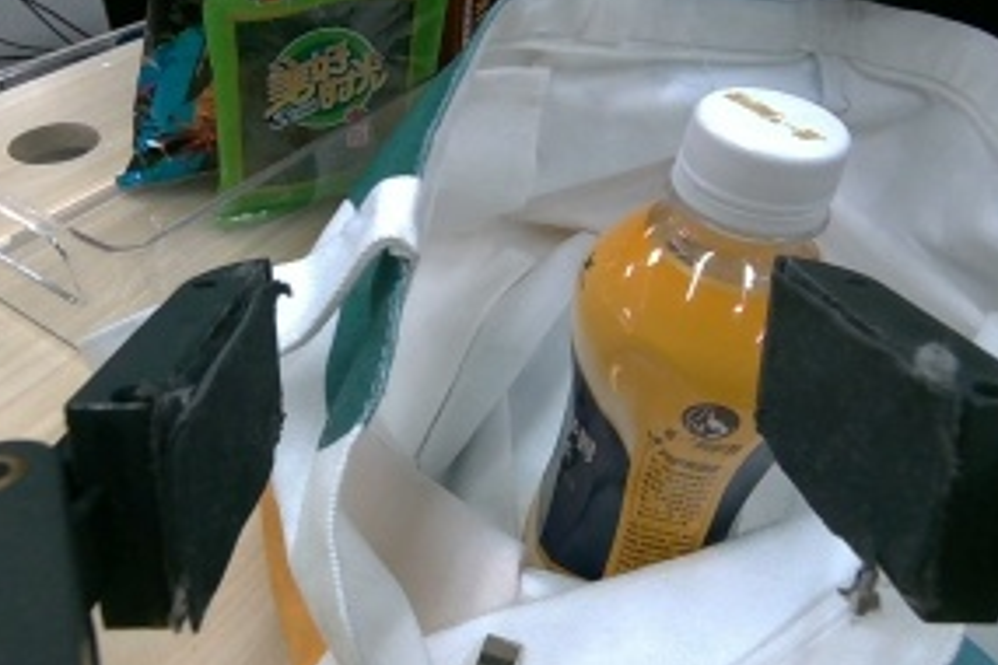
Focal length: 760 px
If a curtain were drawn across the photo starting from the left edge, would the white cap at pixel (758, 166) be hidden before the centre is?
no

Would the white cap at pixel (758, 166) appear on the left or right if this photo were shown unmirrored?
right

